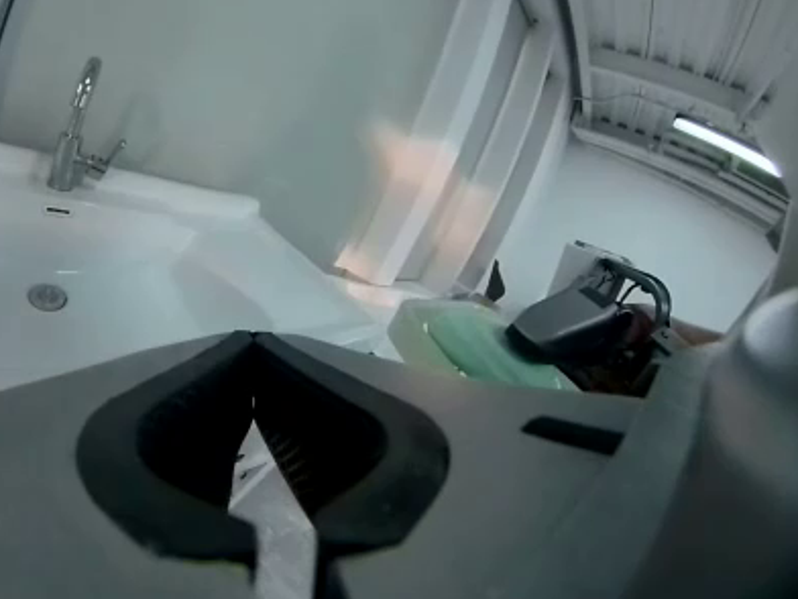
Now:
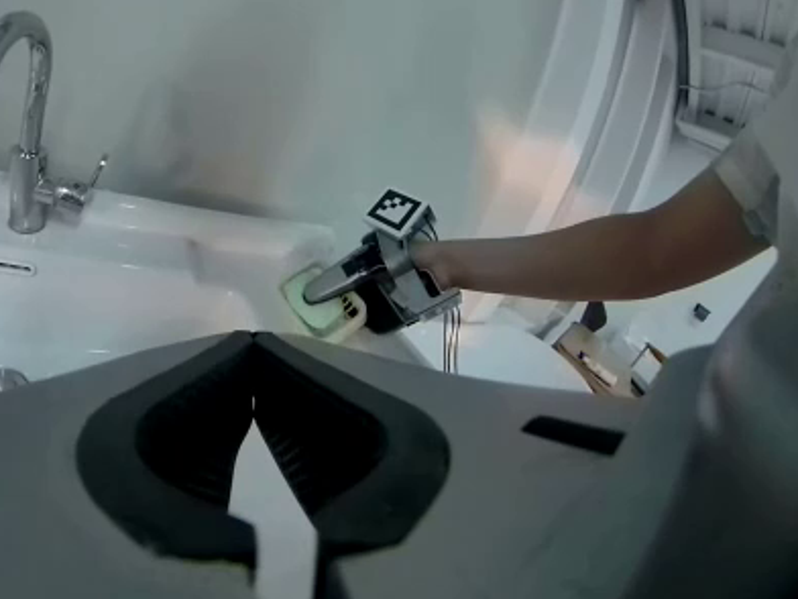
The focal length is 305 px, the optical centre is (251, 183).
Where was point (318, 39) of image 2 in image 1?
[251, 68]
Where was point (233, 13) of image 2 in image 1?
[194, 49]
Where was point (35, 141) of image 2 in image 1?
[78, 130]
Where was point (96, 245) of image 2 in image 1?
[110, 199]
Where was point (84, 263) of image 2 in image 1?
[105, 208]
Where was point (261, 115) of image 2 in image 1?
[211, 119]
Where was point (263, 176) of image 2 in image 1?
[211, 163]
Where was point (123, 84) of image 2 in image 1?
[117, 95]
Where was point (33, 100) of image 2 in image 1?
[84, 103]
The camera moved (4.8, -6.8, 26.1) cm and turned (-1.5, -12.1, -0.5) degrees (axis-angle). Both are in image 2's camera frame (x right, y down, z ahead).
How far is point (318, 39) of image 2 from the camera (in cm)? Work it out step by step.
Same point in image 1: (251, 68)
Lens distortion: too large to triangulate
Depth by eye ≈ 56.5 cm
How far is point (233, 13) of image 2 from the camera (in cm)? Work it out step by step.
Same point in image 1: (194, 49)
Lens distortion: too large to triangulate
Depth by eye ≈ 50.4 cm
